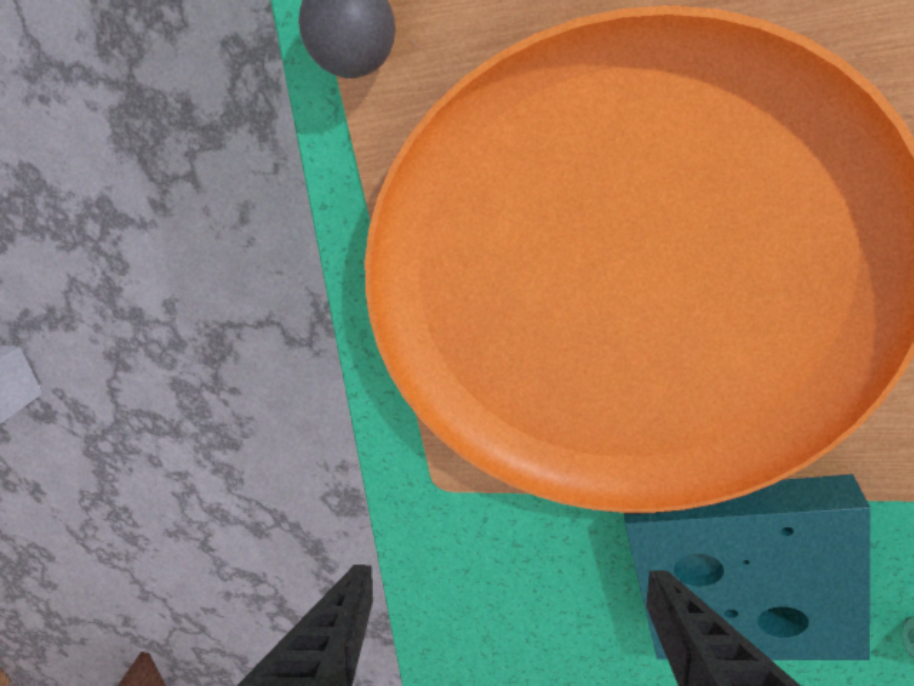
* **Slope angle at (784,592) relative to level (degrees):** 0
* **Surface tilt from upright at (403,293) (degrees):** 59
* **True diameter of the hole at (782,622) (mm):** 30
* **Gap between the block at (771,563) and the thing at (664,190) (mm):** 10
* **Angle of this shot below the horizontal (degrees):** 58
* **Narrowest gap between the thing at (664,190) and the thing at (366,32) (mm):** 30
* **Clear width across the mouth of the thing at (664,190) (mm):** 266
